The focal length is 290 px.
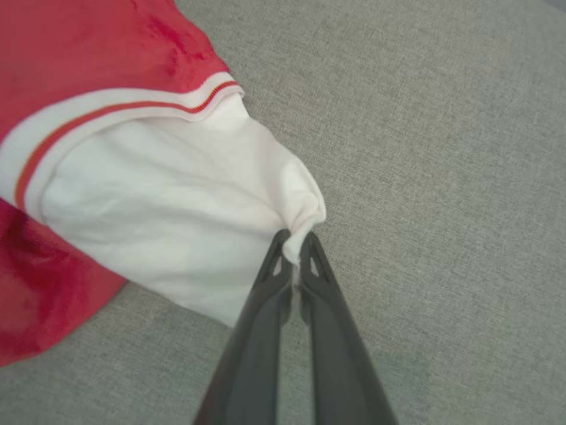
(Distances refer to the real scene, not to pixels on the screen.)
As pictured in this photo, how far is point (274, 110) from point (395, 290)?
0.112 meters

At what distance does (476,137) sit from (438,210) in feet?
0.159

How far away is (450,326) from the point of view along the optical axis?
0.147 metres

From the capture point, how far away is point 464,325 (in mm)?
148

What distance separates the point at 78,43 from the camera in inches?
5.36

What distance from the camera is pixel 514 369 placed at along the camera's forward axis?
14.7 centimetres

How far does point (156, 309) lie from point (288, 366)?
68 mm

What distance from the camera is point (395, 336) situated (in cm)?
14.4

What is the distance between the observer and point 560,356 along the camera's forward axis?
0.150 meters

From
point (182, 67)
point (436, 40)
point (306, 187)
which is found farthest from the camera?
point (436, 40)

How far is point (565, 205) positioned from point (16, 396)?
303mm

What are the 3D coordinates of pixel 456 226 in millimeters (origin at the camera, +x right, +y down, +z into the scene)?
(92, 8, 153)

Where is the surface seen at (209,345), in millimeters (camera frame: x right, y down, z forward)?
(-35, 63, 138)

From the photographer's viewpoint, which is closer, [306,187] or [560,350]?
[306,187]

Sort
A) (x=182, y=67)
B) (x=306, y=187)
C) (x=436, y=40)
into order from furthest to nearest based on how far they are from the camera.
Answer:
(x=436, y=40), (x=182, y=67), (x=306, y=187)

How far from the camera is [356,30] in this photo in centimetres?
16.2

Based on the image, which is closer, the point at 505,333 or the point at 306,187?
the point at 306,187

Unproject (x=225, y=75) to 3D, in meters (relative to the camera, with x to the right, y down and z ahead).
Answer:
(-0.029, -0.069, 0.144)

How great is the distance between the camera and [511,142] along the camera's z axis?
0.162 meters

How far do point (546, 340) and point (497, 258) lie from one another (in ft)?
0.168

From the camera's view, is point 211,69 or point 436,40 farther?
point 436,40

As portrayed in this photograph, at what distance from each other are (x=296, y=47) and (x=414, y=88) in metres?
0.070

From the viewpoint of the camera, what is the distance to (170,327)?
0.138m
